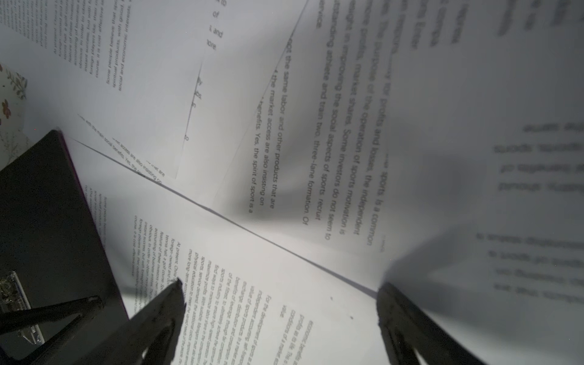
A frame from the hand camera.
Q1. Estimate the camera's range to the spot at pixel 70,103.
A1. It's 6.5 in away.

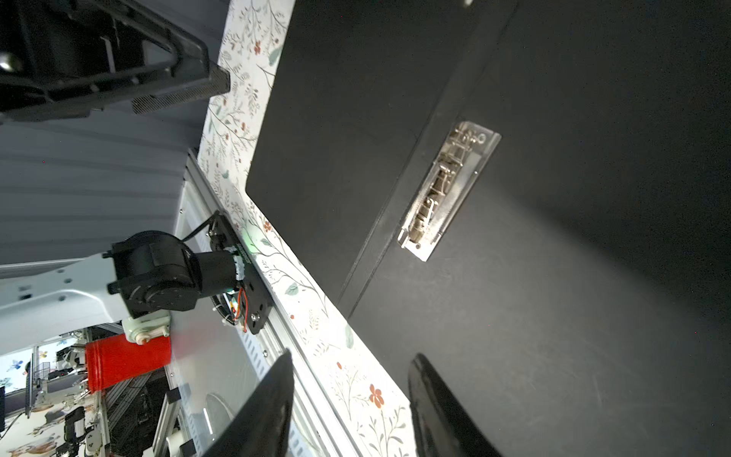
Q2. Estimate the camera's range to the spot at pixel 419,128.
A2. It's 8.1 in away.

